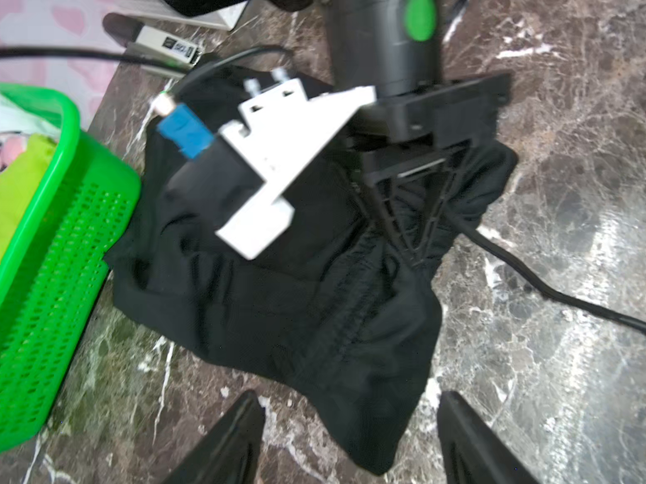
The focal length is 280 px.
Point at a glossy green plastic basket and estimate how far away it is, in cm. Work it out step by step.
Location: (31, 316)
Edge pixels: (31, 436), (68, 99)
Span in the image = √((68 − 31)² + (436 − 99)²) = 339 px
True span ≈ 32.6 cm
Distance from the camera = focal length × true span / span in the image = 280 × 32.6 / 339 = 26.9 cm
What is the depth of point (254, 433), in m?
0.09
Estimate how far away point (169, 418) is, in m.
0.26
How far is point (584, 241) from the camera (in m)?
0.19
